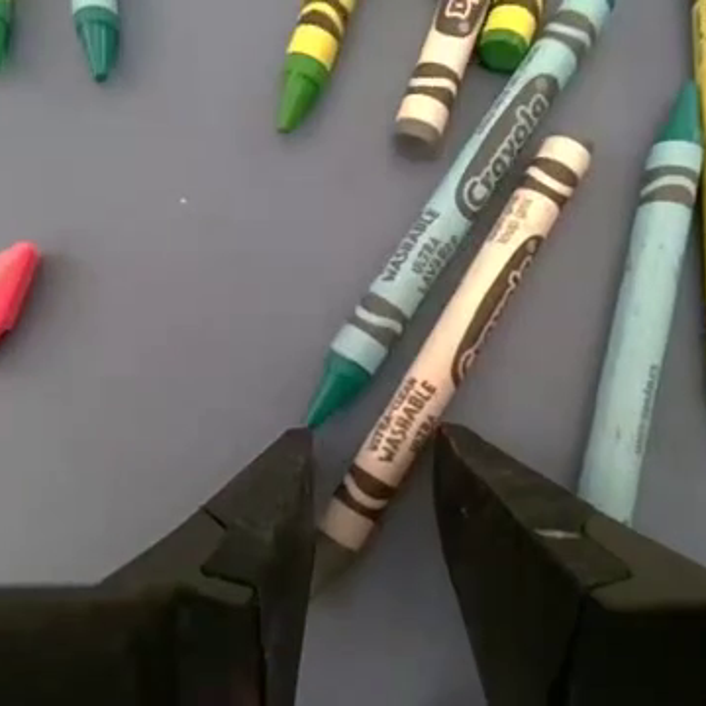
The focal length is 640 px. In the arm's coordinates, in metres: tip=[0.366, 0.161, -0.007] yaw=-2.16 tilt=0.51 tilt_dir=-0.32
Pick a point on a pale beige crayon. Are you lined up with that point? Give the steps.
Pale beige crayon: at (457, 363)
Going straight down, the gripper lands at: (385, 457)
Offset right in the picture ≈ 0.012 m
Offset up in the picture ≈ 0.014 m
Picture right, in the arm's axes = (cos(yaw), sin(yaw)) = (cos(-2.16), sin(-2.16)) = (-0.556, -0.831)
Picture up, in the arm's axes = (-sin(yaw), cos(yaw)) = (0.831, -0.556)
Move = offset right × picture right + offset up × picture up = 0.012 × (-0.556, -0.831) + 0.014 × (0.831, -0.556) = (0.005, -0.018) m
Target = tip + move = (0.366, 0.161) + (0.005, -0.018) = (0.371, 0.143) m
Distance to move = √(0.005² + (-0.018)²) = 0.019 m
Lined up (within 0.02 m)? 0.019 < 0.02, so yes
